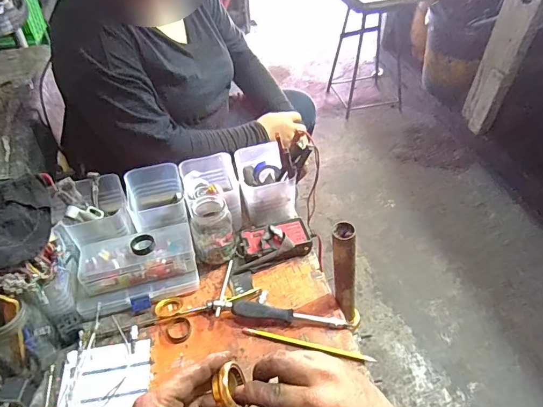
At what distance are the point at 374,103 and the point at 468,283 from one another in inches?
40.85

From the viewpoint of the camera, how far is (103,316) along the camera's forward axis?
567 millimetres

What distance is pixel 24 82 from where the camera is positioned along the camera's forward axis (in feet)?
3.05

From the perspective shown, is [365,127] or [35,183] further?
[365,127]

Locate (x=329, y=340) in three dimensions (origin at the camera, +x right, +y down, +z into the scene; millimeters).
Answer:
(77, 183, 543)

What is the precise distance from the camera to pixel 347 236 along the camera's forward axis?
490 mm

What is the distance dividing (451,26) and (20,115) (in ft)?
5.02

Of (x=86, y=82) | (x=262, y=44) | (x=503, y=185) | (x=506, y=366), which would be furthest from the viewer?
(x=262, y=44)

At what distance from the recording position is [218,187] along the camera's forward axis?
0.70 m

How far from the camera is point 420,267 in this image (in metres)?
1.22

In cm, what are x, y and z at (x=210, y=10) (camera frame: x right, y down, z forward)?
(-13.7, -42.8, 90.1)

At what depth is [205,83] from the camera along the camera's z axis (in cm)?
84.2

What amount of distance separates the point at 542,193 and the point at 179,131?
1.20 metres

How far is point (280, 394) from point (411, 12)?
1947 mm

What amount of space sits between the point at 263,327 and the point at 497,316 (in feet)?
2.69

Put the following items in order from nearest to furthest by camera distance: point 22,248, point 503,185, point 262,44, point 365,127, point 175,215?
point 22,248 < point 175,215 < point 503,185 < point 365,127 < point 262,44

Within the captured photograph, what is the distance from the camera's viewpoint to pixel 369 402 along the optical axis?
0.38 metres

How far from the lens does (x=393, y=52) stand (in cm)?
198.7

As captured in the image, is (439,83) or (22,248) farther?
(439,83)

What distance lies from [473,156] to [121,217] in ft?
4.46

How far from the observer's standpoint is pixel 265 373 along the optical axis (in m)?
0.40

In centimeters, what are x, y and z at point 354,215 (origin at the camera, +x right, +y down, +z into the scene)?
(27.3, 4.1, 135.5)
